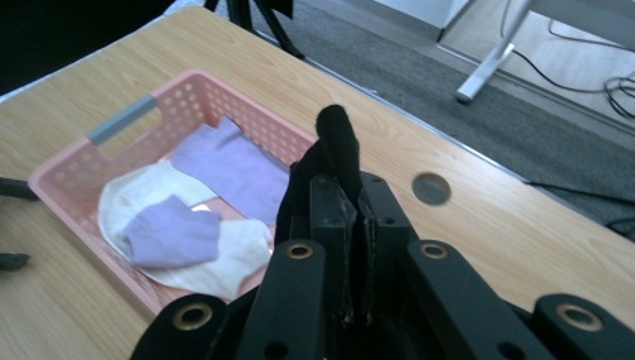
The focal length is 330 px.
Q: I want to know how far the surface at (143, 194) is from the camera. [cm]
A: 38.1 centimetres, roughly.
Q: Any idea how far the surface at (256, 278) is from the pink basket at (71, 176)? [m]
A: They're about 0.216 metres apart.
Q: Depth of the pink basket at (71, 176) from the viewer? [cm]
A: Somewhere near 32.8 centimetres.
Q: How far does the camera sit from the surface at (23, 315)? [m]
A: Looks like 0.316 metres.
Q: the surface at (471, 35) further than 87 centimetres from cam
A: Yes
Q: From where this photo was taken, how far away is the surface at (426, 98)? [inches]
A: Approximately 53.6 inches.
